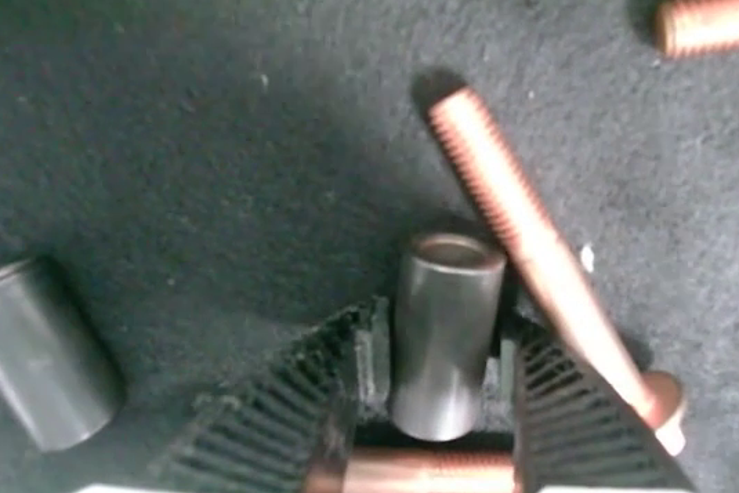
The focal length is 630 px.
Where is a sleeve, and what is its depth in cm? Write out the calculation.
Location: (446, 333)
Opposite edges: (423, 437), (459, 233)
Apparent size = √((459 - 423)² + (437 - 233)²) = 207 px
True size ≈ 4.3 cm
Distance = focal length × true size / apparent size = 630 × 4.3 / 207 = 13.1 cm
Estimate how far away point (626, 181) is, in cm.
13.4
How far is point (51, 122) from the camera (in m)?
0.14
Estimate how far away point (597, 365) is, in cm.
14.0
